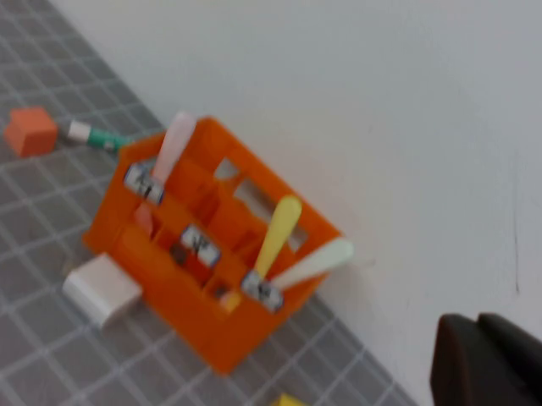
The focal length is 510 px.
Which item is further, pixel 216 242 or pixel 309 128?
pixel 309 128

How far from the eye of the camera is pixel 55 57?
669mm

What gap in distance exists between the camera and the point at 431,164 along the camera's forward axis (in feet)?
1.637

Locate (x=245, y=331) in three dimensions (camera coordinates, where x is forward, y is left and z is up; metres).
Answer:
(0.436, 0.021, -0.099)

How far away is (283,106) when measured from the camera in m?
0.580

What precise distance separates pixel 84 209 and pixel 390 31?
347 mm

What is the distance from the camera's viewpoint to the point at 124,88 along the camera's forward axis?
0.699 metres

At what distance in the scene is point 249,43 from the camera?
0.580 metres

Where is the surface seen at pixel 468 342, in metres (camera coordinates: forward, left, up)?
(0.100, -0.038, -0.025)

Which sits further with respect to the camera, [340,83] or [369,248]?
[369,248]

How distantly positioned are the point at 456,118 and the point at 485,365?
0.419 meters

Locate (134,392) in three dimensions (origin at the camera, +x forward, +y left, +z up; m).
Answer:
(0.428, 0.112, -0.147)

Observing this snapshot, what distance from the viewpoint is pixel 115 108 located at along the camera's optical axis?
66.2cm

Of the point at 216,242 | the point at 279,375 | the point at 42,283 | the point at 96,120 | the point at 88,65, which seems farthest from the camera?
the point at 88,65

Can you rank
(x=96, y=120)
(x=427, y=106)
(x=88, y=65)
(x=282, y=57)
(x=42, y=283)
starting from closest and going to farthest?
(x=42, y=283) < (x=427, y=106) < (x=282, y=57) < (x=96, y=120) < (x=88, y=65)

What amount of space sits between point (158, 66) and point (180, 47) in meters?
0.050

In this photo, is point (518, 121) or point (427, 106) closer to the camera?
point (518, 121)

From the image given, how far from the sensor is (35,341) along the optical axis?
414mm

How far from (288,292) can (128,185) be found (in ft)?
0.549

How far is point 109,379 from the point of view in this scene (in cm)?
42.5

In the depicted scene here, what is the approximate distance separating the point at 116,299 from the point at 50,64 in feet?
1.199

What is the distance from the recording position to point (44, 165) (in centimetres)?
54.0

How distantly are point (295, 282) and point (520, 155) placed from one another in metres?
0.225
